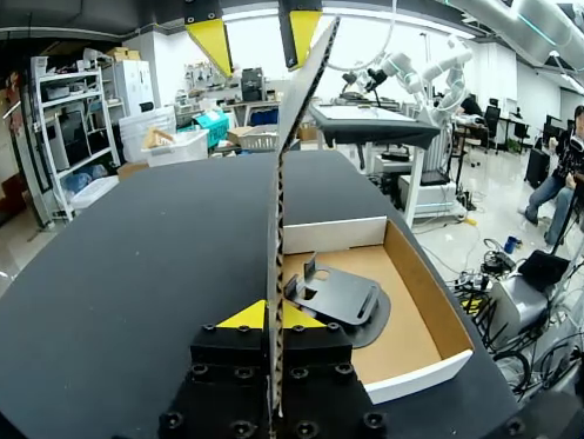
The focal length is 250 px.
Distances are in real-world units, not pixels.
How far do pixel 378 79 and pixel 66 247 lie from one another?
155.1 centimetres

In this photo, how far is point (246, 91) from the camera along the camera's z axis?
13.222ft

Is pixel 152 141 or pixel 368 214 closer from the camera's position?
pixel 368 214

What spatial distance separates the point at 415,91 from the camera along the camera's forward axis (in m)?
1.168

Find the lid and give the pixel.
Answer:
[276, 203]

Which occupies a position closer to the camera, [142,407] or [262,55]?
[142,407]

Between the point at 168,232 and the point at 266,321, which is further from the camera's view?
the point at 168,232

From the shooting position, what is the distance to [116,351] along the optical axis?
166mm

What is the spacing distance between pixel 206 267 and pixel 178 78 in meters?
5.302

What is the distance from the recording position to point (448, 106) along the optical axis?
4.351 feet

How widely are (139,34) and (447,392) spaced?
562.0cm

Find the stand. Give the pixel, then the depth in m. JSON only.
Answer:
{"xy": [337, 296], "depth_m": 0.213}

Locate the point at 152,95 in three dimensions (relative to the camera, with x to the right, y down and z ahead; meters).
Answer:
(-2.543, -2.283, 3.632)

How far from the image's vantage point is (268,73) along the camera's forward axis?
4.160 m

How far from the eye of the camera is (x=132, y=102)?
3040 millimetres

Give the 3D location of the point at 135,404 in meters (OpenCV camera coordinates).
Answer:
(-0.119, 0.148, 0.125)

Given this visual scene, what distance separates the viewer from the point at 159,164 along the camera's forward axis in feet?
3.760

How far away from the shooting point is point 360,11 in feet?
11.037

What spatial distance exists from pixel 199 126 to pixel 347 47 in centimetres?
401.1
